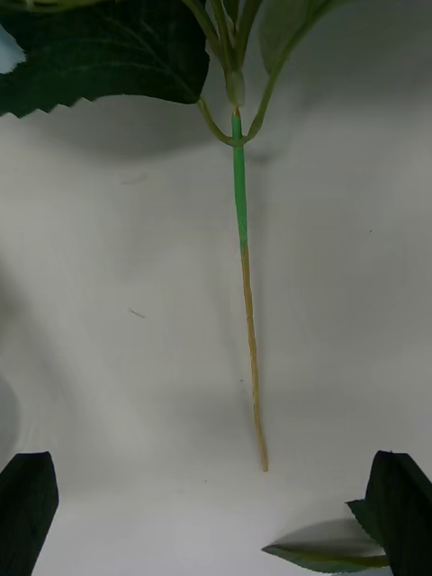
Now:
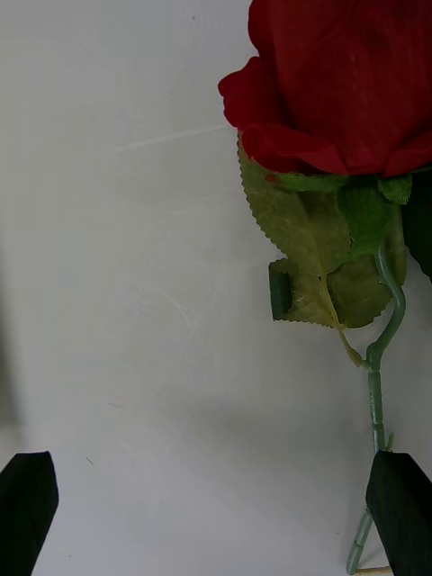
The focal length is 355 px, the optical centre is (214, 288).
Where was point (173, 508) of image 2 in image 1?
[294, 328]
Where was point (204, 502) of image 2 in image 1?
[337, 289]
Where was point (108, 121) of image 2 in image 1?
out of view
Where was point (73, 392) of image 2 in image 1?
[67, 196]
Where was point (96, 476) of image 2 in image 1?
[164, 337]
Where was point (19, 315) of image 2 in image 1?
out of view
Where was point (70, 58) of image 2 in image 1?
out of view
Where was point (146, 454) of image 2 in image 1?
[219, 249]
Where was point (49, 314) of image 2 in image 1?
out of view
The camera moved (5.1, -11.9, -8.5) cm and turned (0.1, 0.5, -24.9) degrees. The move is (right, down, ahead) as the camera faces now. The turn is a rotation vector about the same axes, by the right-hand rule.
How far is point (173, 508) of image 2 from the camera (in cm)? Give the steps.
Match in image 1: (294, 328)
Lens distortion: small
With the camera's turn undone = (294, 328) rotated by (-0.1, -0.5, 24.9) degrees = (267, 358)
Shift in y = 358 - 508 = -150 px
Pixels from centre = 358 - 288 = 70 px
Depth = (focal length * move down - pixels from centre * move ahead) / shift = (355 * (-11.9) - 70 * (-8.5)) / (-150) = (-4224.5 - (-595)) / (-150) = -3629.5 / (-150) = 24.2 cm
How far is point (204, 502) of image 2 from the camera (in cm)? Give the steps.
Match in image 1: (337, 289)
Lens distortion: small
With the camera's turn undone = (337, 289) rotated by (-0.1, -0.5, 24.9) degrees = (322, 340)
Shift in y = 340 - 502 = -162 px
Pixels from centre = 340 - 288 = 52 px
Depth = (focal length * move down - pixels from centre * move ahead) / shift = (355 * (-11.9) - 52 * (-8.5)) / (-162) = (-4224.5 - (-442)) / (-162) = -3782.5 / (-162) = 23.3 cm
